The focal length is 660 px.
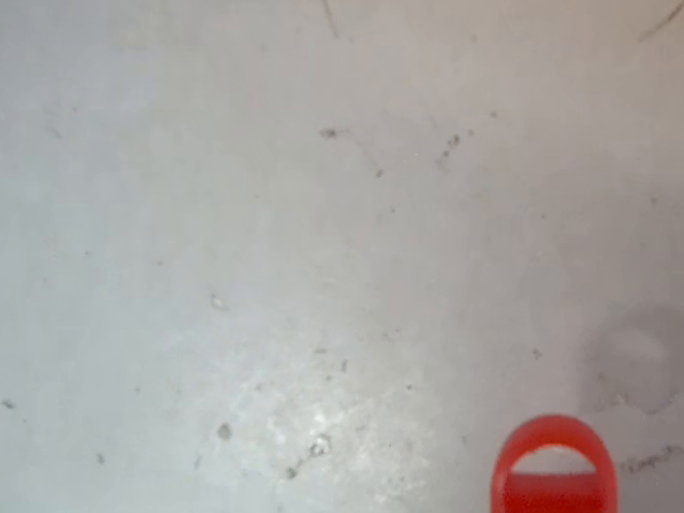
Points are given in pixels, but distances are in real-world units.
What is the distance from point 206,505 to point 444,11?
8.9cm

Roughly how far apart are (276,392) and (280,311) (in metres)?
0.013

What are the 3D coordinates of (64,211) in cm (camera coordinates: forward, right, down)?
(12.9, -4.3, -0.7)

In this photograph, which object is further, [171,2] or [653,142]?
[171,2]

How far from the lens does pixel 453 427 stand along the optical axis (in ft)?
0.369

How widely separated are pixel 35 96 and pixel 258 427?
0.203ft

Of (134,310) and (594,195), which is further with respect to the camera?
(134,310)

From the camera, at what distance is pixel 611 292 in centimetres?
10.1

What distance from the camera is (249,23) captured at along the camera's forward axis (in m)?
0.115

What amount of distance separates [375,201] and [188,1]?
0.135 feet

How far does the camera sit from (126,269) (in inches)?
5.00

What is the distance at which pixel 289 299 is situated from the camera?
11.9 centimetres

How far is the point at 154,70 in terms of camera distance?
0.121 m

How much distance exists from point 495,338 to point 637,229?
29mm

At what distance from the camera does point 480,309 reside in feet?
0.355

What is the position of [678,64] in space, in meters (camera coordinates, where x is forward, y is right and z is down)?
(0.093, 0.051, -0.028)

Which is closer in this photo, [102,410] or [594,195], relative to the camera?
[594,195]

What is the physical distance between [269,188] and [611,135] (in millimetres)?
56

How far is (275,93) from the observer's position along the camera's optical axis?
0.377ft

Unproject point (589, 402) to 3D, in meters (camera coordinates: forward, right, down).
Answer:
(0.104, 0.041, 0.023)

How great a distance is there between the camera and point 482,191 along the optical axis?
0.106 metres
